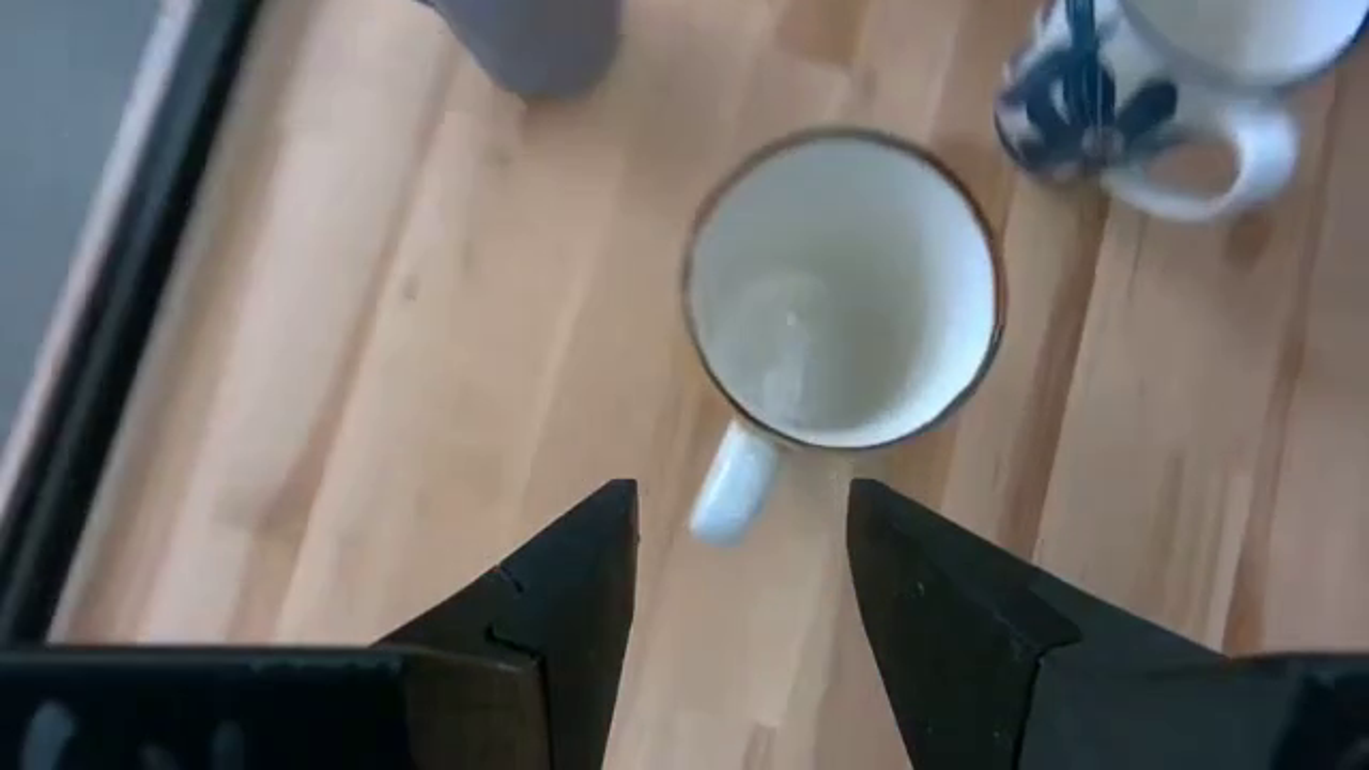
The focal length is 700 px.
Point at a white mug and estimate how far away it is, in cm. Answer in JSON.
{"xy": [843, 274], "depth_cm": 21.3}
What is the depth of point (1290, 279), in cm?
31.5
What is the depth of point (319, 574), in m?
0.30
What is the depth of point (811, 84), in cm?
32.4
